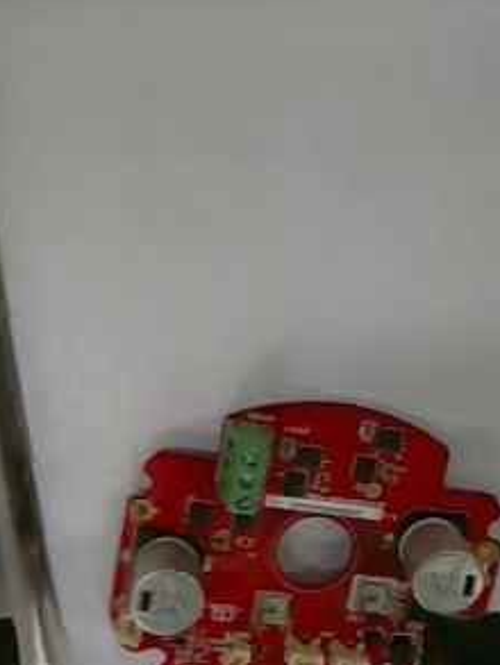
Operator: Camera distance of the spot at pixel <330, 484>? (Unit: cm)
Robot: About 21.5 cm from the camera.
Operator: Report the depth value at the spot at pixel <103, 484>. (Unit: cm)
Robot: That's 21.6 cm.
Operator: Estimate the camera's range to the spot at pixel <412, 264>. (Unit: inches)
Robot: 7.8 in or so.
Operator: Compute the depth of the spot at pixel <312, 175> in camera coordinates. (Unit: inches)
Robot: I'd estimate 7.4 in.
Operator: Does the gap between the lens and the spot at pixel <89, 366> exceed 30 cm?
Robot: no
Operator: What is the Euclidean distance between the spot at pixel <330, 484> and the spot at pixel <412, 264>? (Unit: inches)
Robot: Around 2.2 in, point to point.
